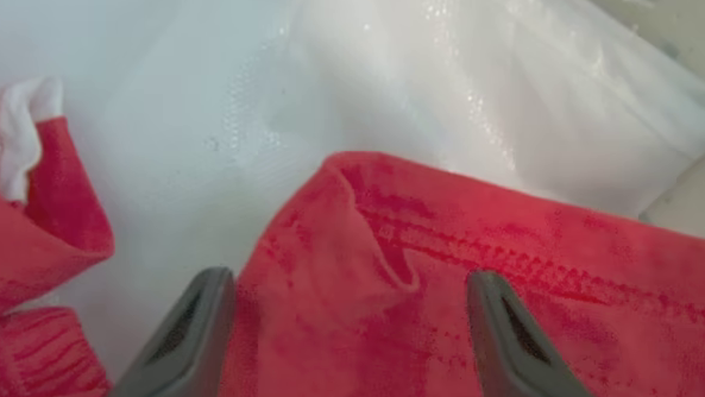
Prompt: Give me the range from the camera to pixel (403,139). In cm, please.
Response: 14.3 centimetres.

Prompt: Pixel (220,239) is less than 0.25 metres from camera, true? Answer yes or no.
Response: Yes.

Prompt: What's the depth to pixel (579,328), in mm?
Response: 102 millimetres.

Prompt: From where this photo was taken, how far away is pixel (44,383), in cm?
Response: 11.1 centimetres.

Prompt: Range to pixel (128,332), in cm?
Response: 14.0 centimetres.

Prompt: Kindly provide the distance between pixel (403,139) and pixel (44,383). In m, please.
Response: 0.096 metres.

